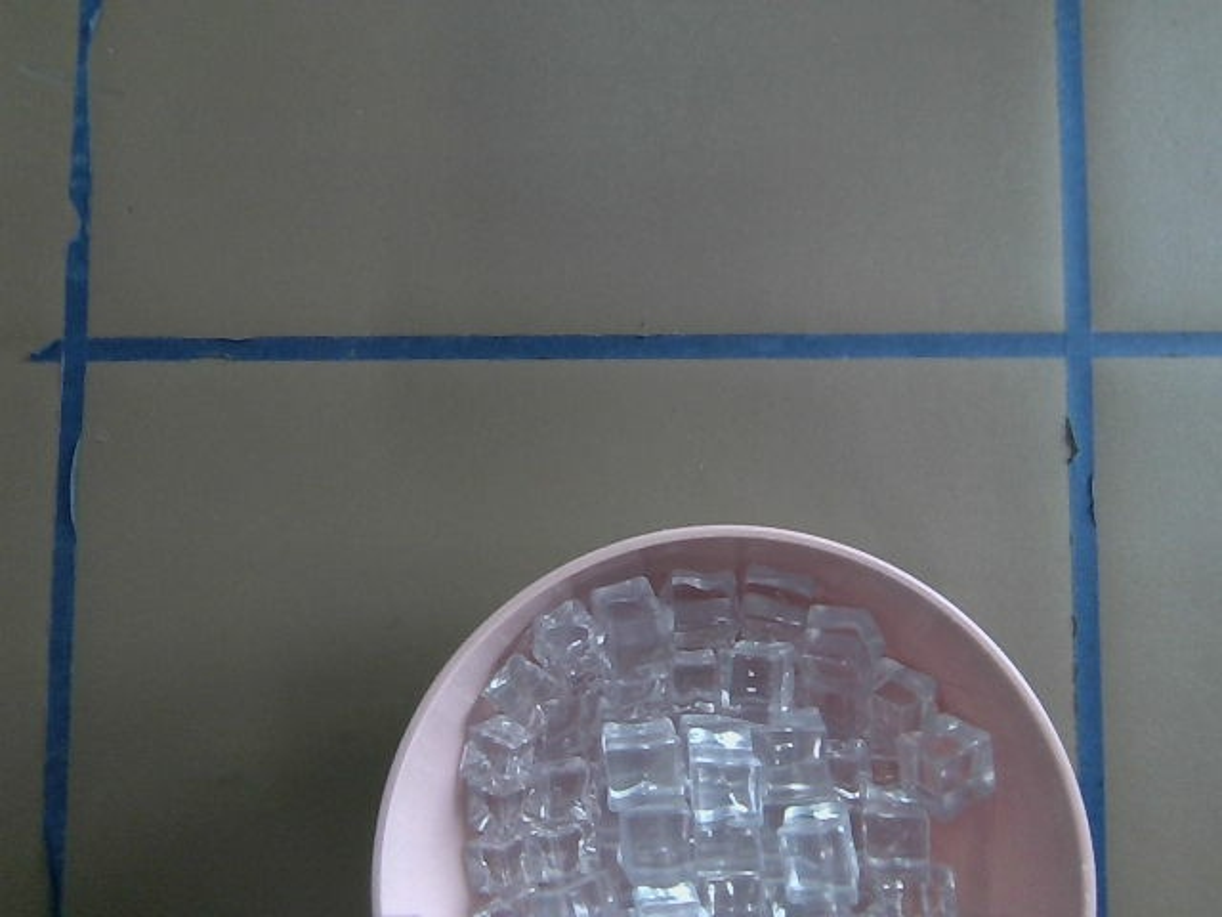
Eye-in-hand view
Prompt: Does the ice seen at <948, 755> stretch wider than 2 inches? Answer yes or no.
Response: no

